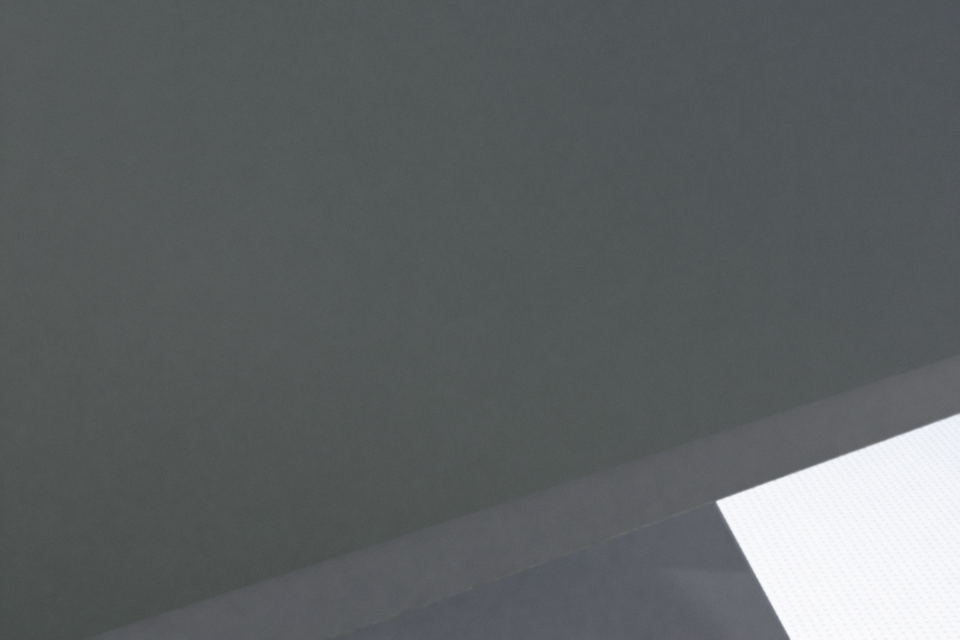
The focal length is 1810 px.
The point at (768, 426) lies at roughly 10.7 inches from the camera.
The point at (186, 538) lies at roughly 8.1 inches from the camera.
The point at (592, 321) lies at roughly 9.5 inches from the camera.
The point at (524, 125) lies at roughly 8.8 inches from the camera.
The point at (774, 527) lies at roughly 79.9 inches from the camera.
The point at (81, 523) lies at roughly 7.7 inches from the camera.
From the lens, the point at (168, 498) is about 8.0 inches away.
